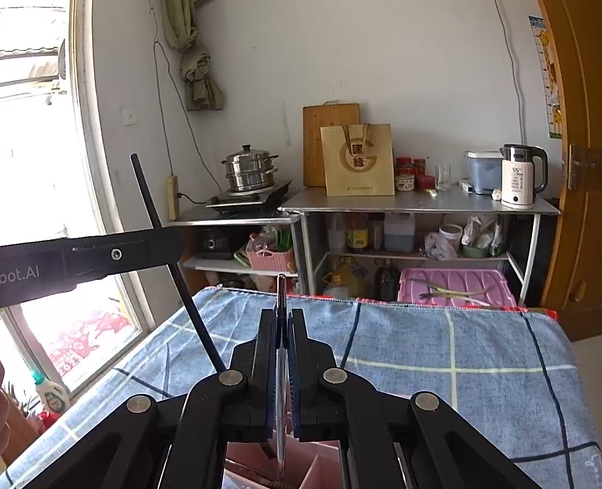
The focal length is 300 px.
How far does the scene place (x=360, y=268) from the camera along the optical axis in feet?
5.206

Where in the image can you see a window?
[16, 114]

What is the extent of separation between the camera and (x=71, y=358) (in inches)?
51.28

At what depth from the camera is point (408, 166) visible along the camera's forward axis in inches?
53.48

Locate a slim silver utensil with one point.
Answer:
(280, 301)

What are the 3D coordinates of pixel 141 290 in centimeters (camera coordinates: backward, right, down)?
(-131.1, -79.1, 23.2)

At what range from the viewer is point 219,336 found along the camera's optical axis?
19.89 inches

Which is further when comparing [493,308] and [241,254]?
[241,254]

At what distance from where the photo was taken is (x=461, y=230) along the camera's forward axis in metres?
1.333

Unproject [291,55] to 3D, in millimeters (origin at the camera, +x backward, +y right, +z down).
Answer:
(-1374, -31, -1029)

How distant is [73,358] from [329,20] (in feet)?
8.005

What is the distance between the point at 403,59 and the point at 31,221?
402.4 centimetres

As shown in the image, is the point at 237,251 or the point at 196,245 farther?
the point at 196,245

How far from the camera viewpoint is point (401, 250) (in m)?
1.443

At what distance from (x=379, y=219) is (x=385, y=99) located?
62.0 centimetres

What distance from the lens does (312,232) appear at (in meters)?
1.333

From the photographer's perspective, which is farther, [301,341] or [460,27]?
[460,27]

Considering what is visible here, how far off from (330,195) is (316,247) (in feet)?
0.821

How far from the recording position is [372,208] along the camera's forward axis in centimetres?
112.4
